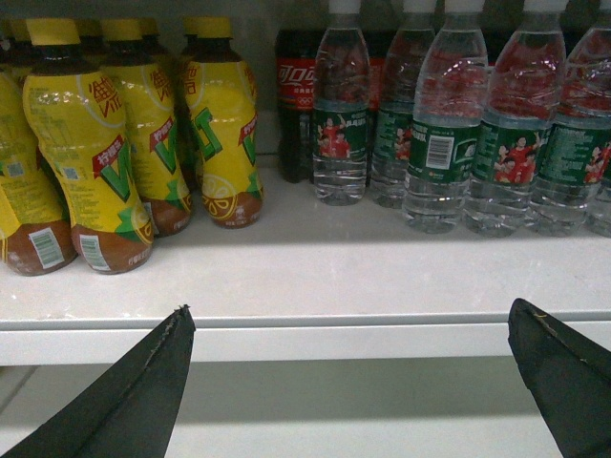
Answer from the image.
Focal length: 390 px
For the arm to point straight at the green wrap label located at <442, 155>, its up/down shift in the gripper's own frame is 2 inches down.
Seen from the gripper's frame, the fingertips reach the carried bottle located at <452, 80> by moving 5 inches to the right, 1 inch up and 11 inches forward.
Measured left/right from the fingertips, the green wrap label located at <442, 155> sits 4 inches to the right.
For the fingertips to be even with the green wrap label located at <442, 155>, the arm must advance 11 inches.
